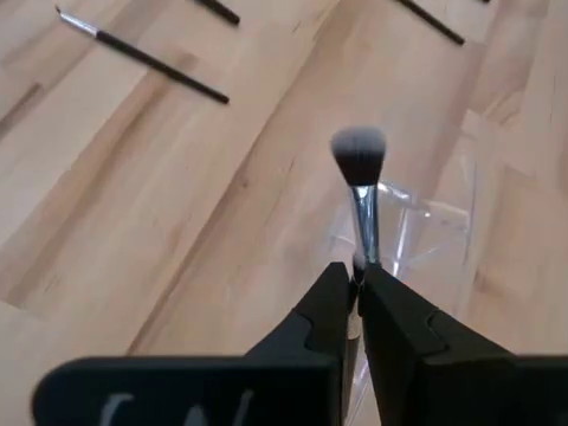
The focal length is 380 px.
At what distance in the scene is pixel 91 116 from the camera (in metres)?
0.265

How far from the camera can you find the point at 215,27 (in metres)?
0.303

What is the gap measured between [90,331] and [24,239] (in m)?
0.067

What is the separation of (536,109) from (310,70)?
20.5cm

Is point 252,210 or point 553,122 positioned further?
point 553,122

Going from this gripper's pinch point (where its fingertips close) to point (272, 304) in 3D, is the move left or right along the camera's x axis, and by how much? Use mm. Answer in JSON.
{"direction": "left", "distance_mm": 27}

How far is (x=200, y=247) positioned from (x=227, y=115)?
98 millimetres

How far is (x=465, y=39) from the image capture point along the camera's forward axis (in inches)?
13.23

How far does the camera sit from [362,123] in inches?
11.45

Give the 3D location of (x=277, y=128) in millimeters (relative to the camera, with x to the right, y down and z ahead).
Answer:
(-4, -61, 280)

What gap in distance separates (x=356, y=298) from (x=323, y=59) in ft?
0.836

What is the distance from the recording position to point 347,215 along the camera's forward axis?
26.4 cm

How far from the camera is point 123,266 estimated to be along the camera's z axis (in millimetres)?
236

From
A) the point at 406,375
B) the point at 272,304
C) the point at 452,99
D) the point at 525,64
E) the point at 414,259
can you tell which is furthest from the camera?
the point at 525,64

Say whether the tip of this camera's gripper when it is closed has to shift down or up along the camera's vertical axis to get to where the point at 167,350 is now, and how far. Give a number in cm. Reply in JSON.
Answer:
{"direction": "down", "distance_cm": 5.8}

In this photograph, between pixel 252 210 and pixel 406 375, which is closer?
pixel 406 375

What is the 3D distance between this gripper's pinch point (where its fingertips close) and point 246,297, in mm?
141

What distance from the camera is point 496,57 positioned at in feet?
1.097

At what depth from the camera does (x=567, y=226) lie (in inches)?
11.20

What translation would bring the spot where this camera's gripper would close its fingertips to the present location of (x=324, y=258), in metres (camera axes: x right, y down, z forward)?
(0.007, 0.010, 0.144)

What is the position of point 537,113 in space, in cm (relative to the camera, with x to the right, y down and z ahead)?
(22.5, -8.9, 31.9)

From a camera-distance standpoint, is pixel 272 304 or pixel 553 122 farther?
pixel 553 122

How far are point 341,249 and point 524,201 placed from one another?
15.9 cm

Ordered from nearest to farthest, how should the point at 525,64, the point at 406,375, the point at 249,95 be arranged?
the point at 406,375, the point at 249,95, the point at 525,64

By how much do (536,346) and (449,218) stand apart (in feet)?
0.351

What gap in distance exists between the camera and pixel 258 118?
281 millimetres

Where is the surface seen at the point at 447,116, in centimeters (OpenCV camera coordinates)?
(13.5, -8.0, 30.4)
